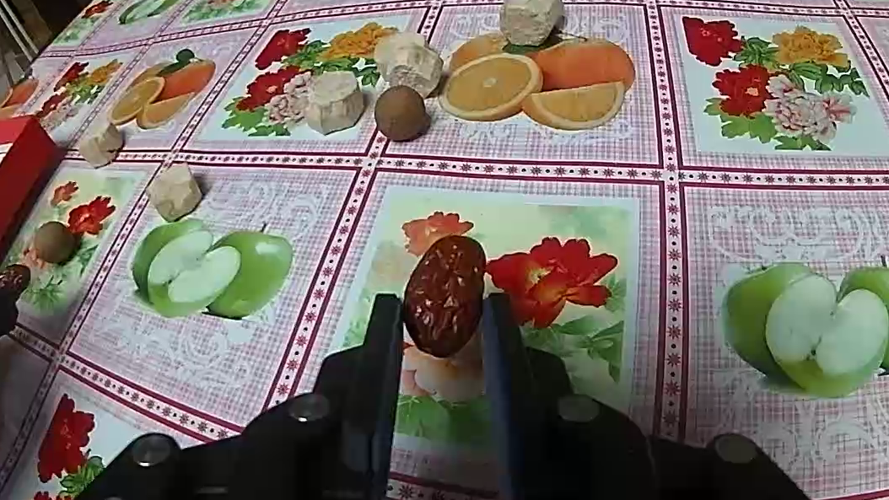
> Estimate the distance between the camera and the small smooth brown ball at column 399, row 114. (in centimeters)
20.7 centimeters
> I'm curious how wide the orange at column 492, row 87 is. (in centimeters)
4.8 centimeters
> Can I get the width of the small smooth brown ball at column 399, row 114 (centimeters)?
2.1 centimeters
